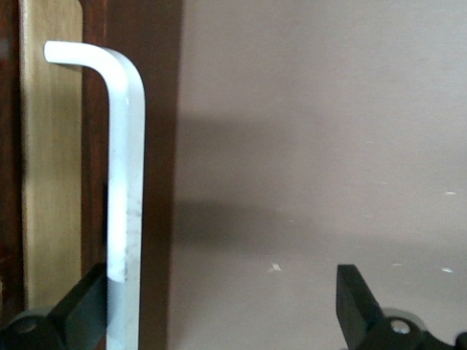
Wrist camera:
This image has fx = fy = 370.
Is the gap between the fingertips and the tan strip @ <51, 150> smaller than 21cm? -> yes
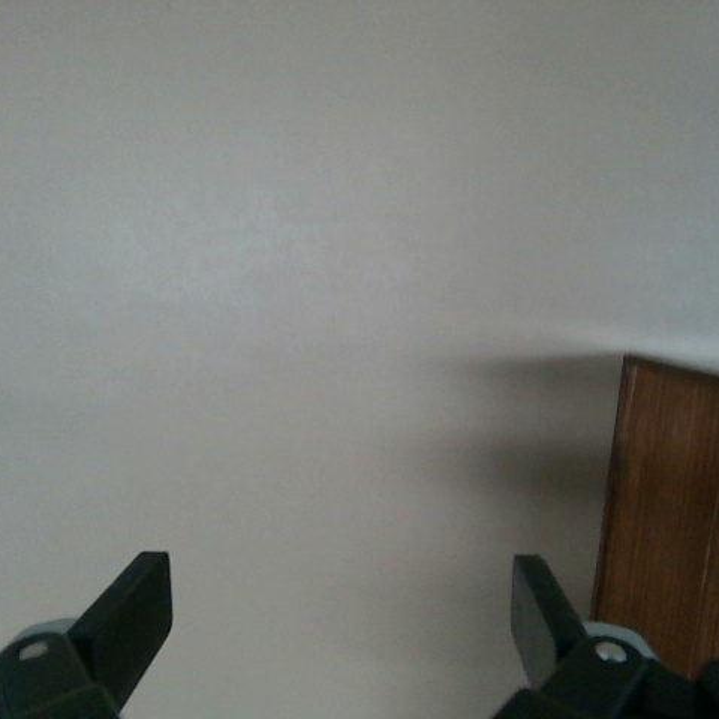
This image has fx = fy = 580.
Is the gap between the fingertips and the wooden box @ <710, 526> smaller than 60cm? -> yes
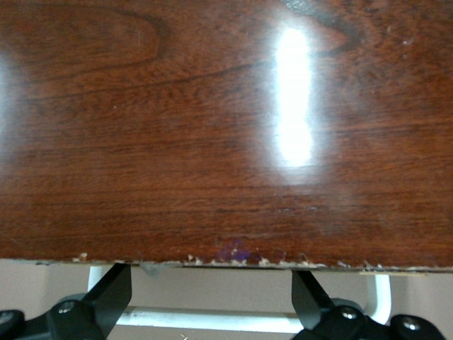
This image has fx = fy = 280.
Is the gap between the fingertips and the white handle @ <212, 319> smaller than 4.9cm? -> yes
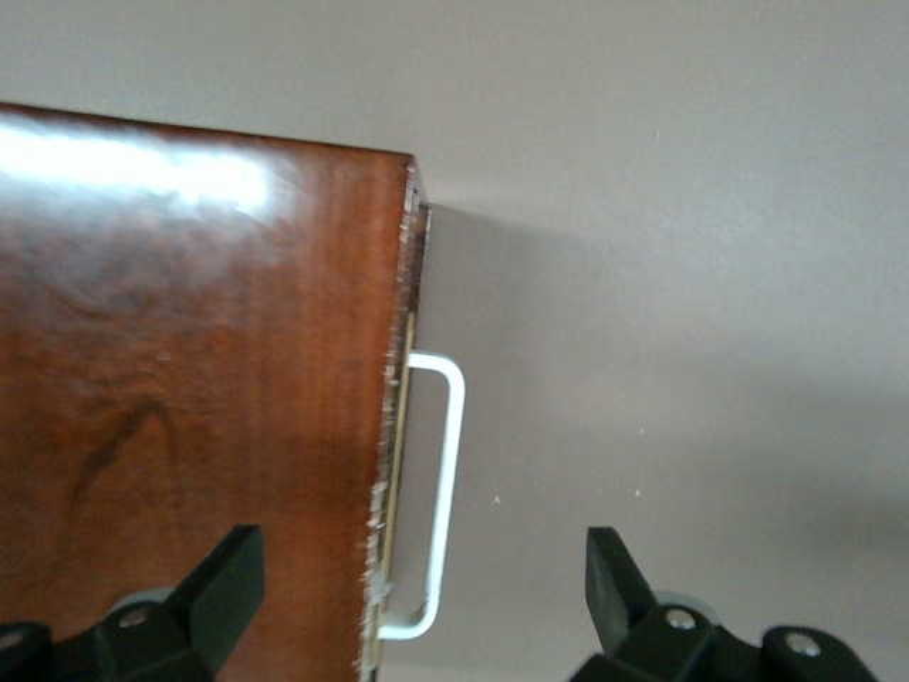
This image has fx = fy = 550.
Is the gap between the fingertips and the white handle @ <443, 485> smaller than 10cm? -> no
